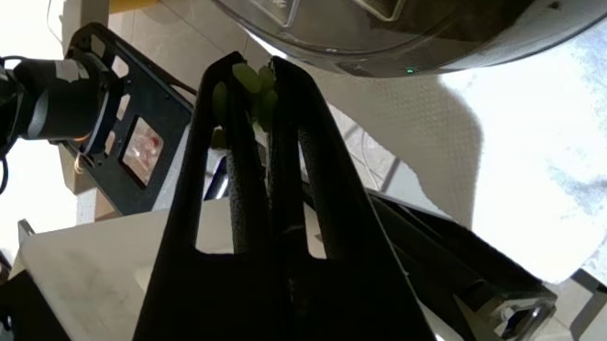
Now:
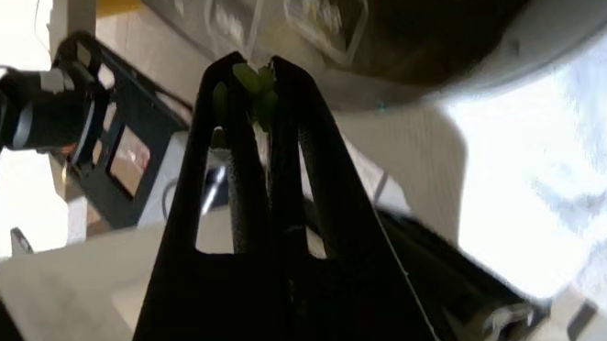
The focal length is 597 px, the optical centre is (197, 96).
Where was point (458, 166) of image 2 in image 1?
[472, 151]
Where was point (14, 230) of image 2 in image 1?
[21, 222]
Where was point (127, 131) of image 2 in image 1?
[141, 121]
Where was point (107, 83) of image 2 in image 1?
[121, 74]
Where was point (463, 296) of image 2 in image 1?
[473, 285]
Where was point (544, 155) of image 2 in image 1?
[559, 139]
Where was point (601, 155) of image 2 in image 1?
out of view
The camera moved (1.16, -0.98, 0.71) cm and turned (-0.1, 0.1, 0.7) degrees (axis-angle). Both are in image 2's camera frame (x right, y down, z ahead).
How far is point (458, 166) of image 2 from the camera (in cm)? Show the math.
Same point in image 1: (472, 151)
Lens distortion: small
Without the rotation = (472, 151) rotated by (0.1, -0.1, -0.7) degrees = (471, 147)
Disparity in y = 147 - 166 = -19 px
Pixels from centre = 147 - 96 = 51 px
Depth = (focal length * move down - pixels from centre * move ahead) / disparity = (597 * (-0.98) - 51 * 0.71) / (-19) = (-585.06 - 36.21) / (-19) = -621.27 / (-19) = 32.7 cm
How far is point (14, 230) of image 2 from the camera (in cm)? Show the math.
Same point in image 1: (21, 222)
Lens distortion: small
Without the rotation = (21, 222) rotated by (0.1, -0.1, -0.7) degrees = (21, 223)
Disparity in x = 21 - 14 = 7 px, too small to triangulate
Depth ≈ 109.1 cm
